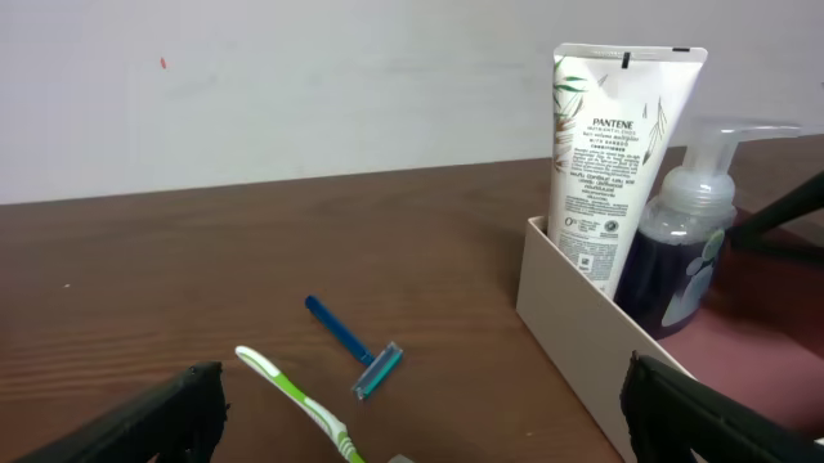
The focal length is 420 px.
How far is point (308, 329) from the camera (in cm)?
34.6
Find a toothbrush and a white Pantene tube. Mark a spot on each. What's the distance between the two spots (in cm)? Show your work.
Toothbrush: at (252, 359), depth ≈ 30.7 cm
White Pantene tube: at (622, 89), depth ≈ 23.0 cm
Offset across the image ≈ 29.2 cm
Depth offset = 30.7 − 23.0 = 7.7 cm
Straight-line distance = √(offset across the image² + depth offset²) = √(29.2² + 7.7²) = 30.2 cm
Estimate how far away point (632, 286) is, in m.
0.304
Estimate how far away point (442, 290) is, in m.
0.386
